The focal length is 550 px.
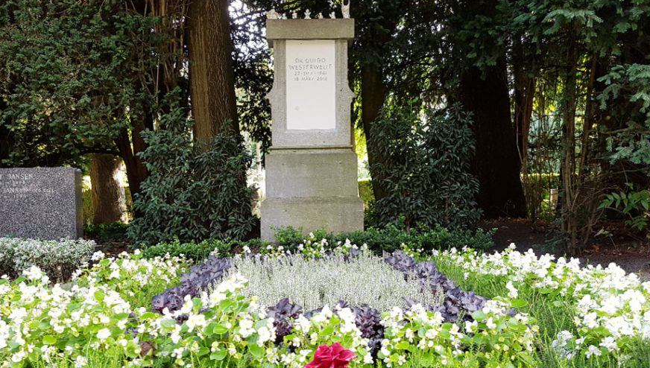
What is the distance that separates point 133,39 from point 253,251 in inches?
162

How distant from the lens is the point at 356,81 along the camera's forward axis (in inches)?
435

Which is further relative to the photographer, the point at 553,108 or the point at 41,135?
the point at 553,108

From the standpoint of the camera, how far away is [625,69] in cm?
615

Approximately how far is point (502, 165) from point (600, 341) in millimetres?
8206

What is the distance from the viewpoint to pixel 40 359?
256cm

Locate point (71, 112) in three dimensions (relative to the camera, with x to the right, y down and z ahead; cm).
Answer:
(-389, -110, 822)

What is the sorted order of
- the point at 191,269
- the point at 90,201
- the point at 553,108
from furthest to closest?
the point at 90,201 → the point at 553,108 → the point at 191,269

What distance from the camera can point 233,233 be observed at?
783 cm

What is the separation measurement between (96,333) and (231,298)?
69cm

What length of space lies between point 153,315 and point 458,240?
472cm

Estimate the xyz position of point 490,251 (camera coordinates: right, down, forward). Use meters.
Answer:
(2.32, 0.95, 7.75)

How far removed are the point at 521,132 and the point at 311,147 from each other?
187 inches

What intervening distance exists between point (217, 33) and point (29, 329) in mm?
6825

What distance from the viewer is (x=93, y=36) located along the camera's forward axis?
819 centimetres

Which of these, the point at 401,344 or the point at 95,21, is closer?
the point at 401,344

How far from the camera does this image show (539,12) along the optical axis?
6150 mm

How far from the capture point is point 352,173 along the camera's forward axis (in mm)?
7316

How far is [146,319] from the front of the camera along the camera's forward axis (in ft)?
9.05

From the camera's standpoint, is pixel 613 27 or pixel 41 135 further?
pixel 41 135

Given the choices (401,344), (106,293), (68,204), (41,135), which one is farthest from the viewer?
(41,135)

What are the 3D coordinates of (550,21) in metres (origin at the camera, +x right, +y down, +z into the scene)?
(2.57, -1.85, 6.33)

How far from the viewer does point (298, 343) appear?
103 inches
